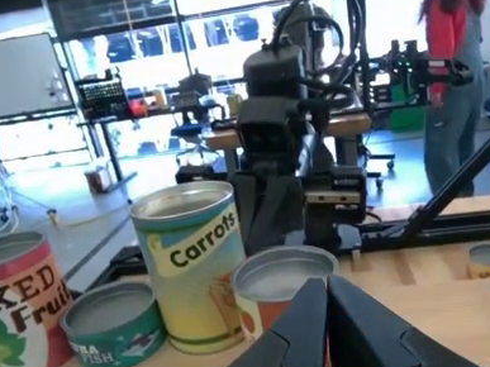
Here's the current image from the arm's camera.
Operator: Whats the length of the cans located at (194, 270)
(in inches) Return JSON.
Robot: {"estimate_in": 4.3}
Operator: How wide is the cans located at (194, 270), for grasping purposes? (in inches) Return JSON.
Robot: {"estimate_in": 2.2}
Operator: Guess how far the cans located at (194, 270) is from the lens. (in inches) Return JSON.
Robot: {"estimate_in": 8.9}
